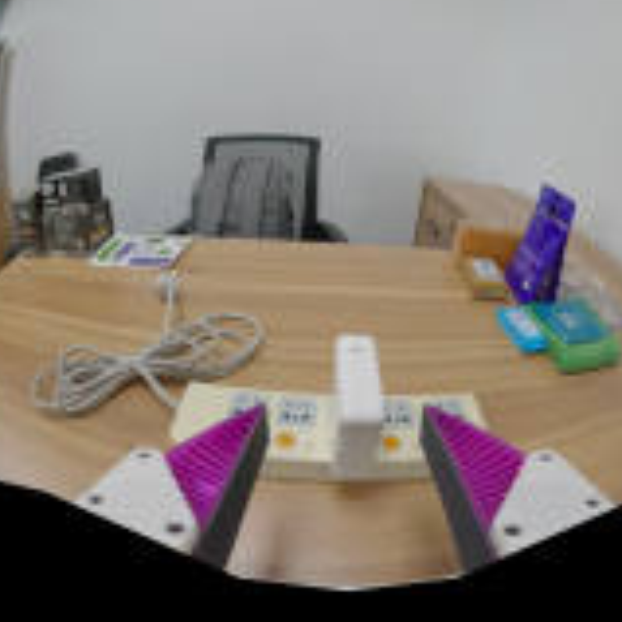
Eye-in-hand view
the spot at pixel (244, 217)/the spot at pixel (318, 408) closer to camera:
The spot at pixel (318, 408).
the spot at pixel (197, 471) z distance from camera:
10.3 centimetres.
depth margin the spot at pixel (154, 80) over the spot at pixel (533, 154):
19.1 centimetres.
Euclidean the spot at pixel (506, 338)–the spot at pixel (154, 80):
181.4 centimetres.
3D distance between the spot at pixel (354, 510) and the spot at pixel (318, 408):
9.2 centimetres.
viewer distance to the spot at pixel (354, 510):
23.5 centimetres.
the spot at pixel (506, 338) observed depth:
41.7 centimetres.
